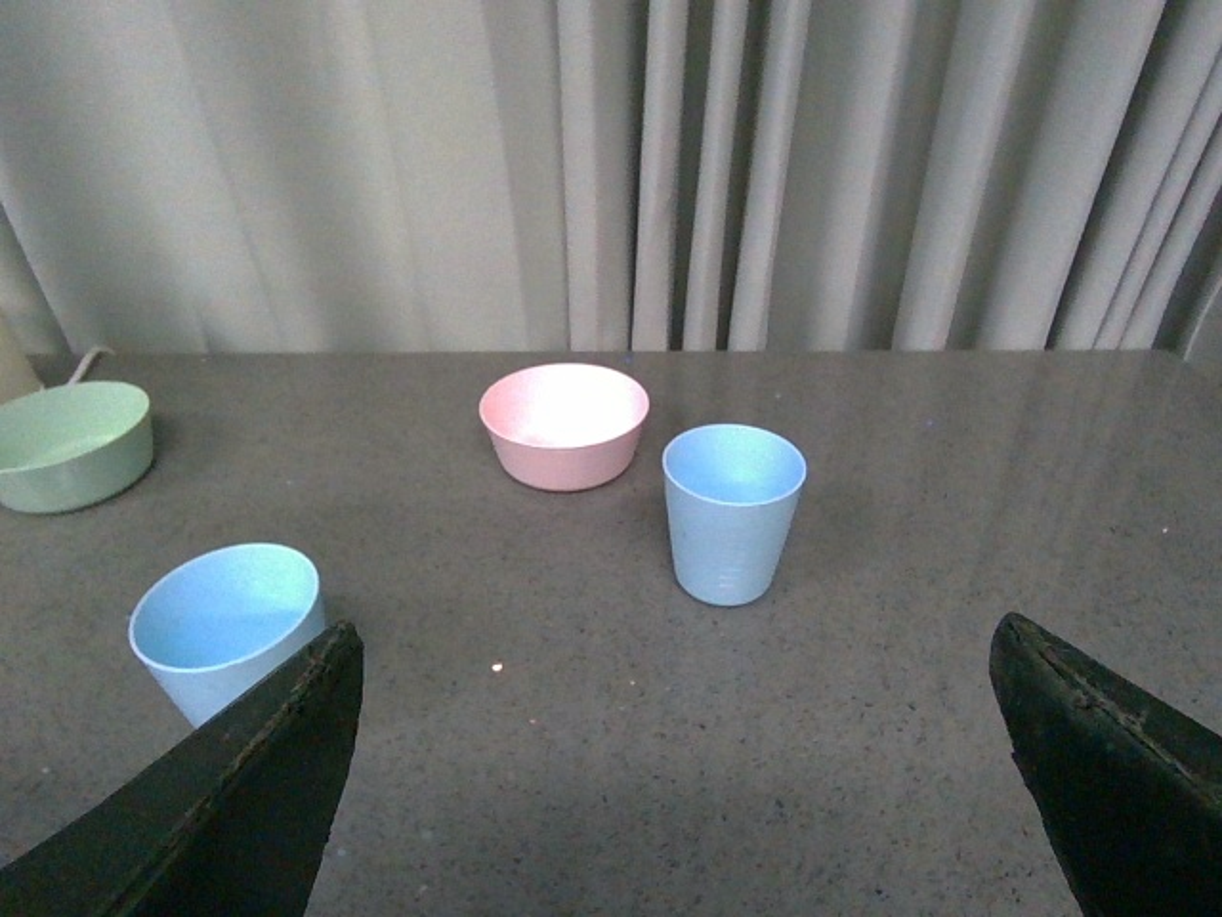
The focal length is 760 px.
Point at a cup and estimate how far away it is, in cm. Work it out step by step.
Pixel: (736, 476)
Opposite edges: (734, 425), (734, 604)
Apparent size = 604 − 425 = 179 px
Real size ≈ 10.3 cm
Distance from the camera = focal length × real size / apparent size = 760 × 10.3 / 179 = 43.7 cm
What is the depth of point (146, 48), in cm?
57.5
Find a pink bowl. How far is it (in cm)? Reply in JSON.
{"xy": [562, 421], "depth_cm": 59.5}
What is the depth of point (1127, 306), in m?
0.680
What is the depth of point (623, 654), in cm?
40.1
